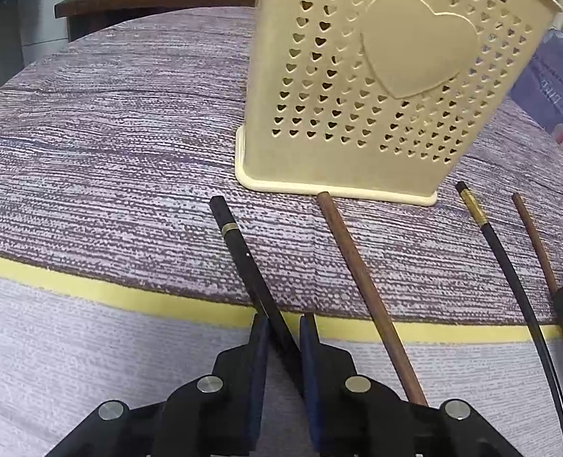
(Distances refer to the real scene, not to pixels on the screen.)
(1) Between the point at (466, 161) and the point at (157, 371), how far is it?
Solution: roughly 27.7cm
(2) From where this photo was taken, how far away is the point at (530, 264)?
Solution: roughly 18.7cm
(3) The point at (322, 148) is how far from the point at (534, 231)?
Solution: roughly 20.0cm
(4) Range to the point at (84, 422)?
Solution: roughly 5.7cm
(5) Let me check the distance from the point at (44, 191) to the point at (530, 264).
Solution: roughly 32.8cm
(6) Compute the depth of the point at (322, 148) in camera coordinates.
Solution: roughly 16.2cm
(7) Which of these two is further from the camera: the point at (466, 161), the point at (44, 191)?
Solution: the point at (466, 161)
